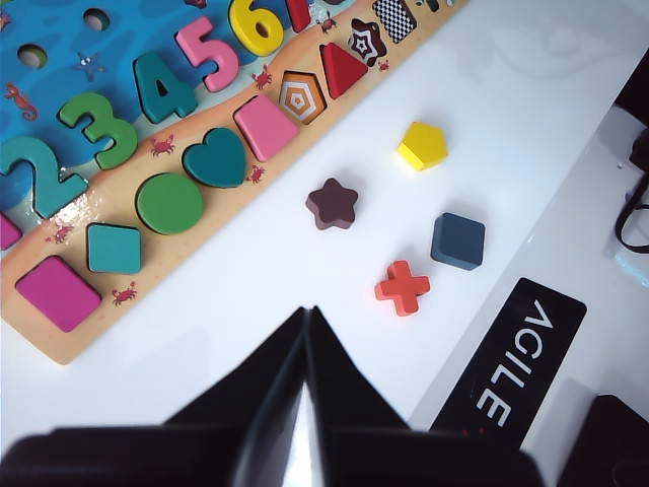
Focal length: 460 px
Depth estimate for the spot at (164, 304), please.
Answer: That's 0.262m.
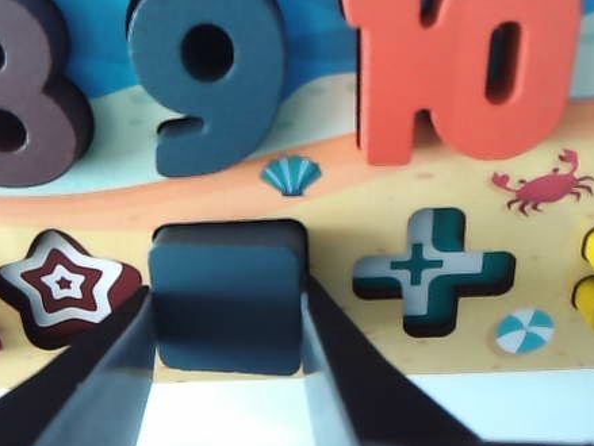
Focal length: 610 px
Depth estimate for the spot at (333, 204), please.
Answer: That's 0.132m.
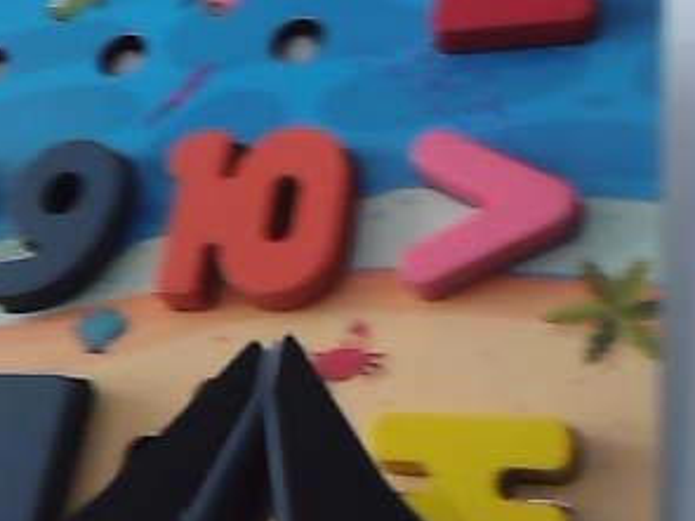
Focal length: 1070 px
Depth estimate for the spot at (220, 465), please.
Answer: That's 0.090m.
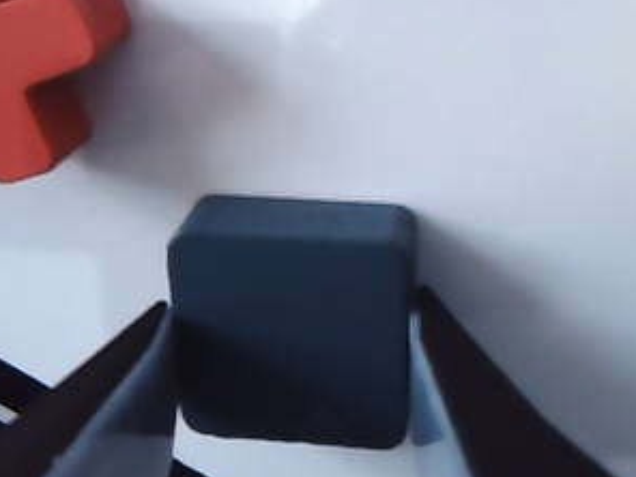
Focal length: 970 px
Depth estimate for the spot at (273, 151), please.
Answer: That's 0.133m.
